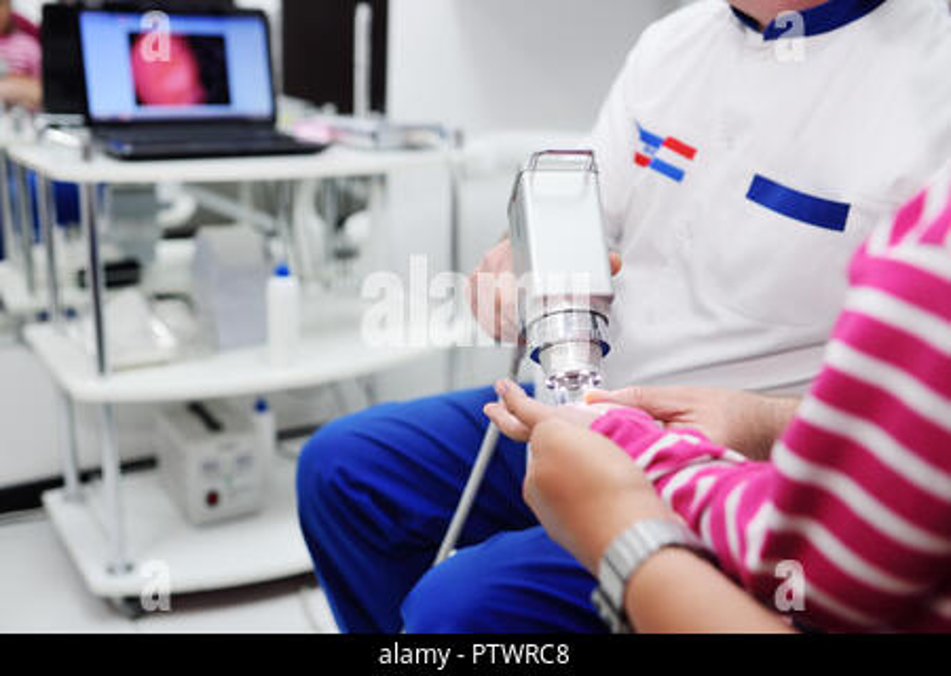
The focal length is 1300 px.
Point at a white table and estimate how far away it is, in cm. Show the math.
Position in the image: (184, 381)
Endpoints: (138, 592), (231, 161)
Size in the image = √((231 - 138)² + (592 - 161)²) = 441 px
Physical size ≈ 73.2 cm
Distance from the camera = focal length × physical size / size in the image = 1300 × 73.2 / 441 = 215.8 cm
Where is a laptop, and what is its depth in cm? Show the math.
Position in the image: (182, 85)
Endpoints: (83, 62), (324, 146)
Size in the image = √((324 - 83)² + (146 - 62)²) = 255 px
Physical size ≈ 42.7 cm
Distance from the camera = focal length × physical size / size in the image = 1300 × 42.7 / 255 = 217.7 cm
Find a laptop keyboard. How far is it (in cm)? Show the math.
Position in the image: (201, 142)
Endpoints: (102, 138), (322, 148)
Size in the image = √((322 - 102)² + (148 - 138)²) = 220 px
Physical size ≈ 35.1 cm
Distance from the camera = focal length × physical size / size in the image = 1300 × 35.1 / 220 = 207.4 cm
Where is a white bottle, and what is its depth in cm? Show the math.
Position in the image: (284, 317)
Endpoints: (282, 366), (284, 265)
Size in the image = √((284 - 282)² + (366 - 265)²) = 101 px
Physical size ≈ 16.8 cm
Distance from the camera = focal length × physical size / size in the image = 1300 × 16.8 / 101 = 216.2 cm
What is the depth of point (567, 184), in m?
1.300
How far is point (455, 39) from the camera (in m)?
2.381
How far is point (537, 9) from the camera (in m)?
2.343
